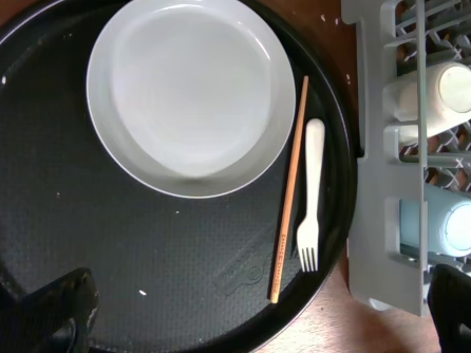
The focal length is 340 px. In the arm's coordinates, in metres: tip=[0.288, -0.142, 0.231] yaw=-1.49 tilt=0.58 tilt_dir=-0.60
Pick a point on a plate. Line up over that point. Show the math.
Plate: pixel (191, 88)
Spot straight below the gripper: (165, 195)
Gap right in the image: about 0.022 m
Gap up in the image: about 0.101 m
Image right, in the arm's axes = (cos(yaw), sin(yaw)) = (cos(-1.49), sin(-1.49)) = (0.081, -0.997)
Image up, in the arm's axes = (-sin(yaw), cos(yaw)) = (0.997, 0.081)
Move = gap right * image right + gap up * image up = 0.022 * (0.081, -0.997) + 0.101 * (0.997, 0.081) = (0.102, -0.014) m
Target = tip + move = (0.288, -0.142) + (0.102, -0.014) = (0.390, -0.156) m
Distance to move = sqrt(0.102^2 + (-0.014)^2) = 0.103 m
Lined up already (within 0.02 m)? 0.103 >= 0.02, so no
